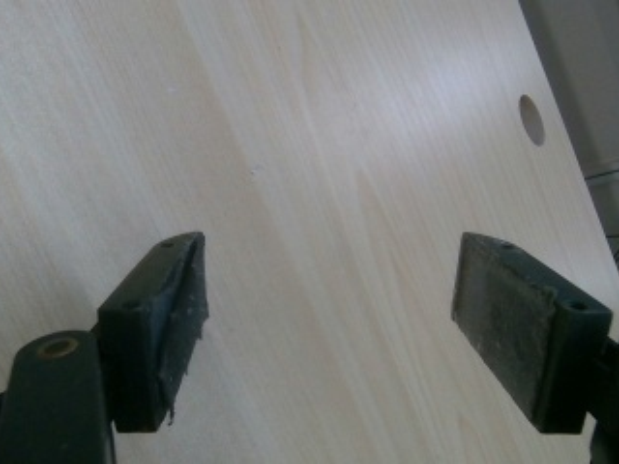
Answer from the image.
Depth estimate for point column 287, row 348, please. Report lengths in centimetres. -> 17.3cm
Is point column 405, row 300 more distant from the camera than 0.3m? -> Nope
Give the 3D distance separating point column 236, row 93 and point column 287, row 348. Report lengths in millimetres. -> 110mm
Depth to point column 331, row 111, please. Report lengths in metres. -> 0.217m
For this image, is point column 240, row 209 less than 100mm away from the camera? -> Nope
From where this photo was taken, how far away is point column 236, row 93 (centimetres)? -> 18.0cm
